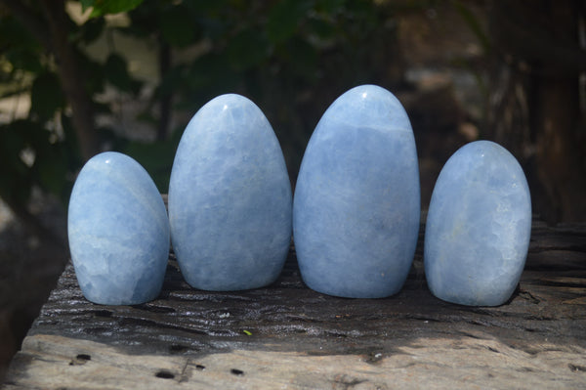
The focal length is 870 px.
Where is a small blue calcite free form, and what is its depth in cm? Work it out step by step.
Pixel: (357, 198)
Endpoints: (350, 296), (369, 85)
Apparent size = sqrt((369 - 350)^2 + (296 - 85)^2) = 212 px
Physical size: about 12.0 cm
Distance = focal length * physical size / apparent size = 870 * 12.0 / 212 = 49.2 cm
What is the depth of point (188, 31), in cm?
68.5
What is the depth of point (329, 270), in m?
0.504
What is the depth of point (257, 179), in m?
0.497
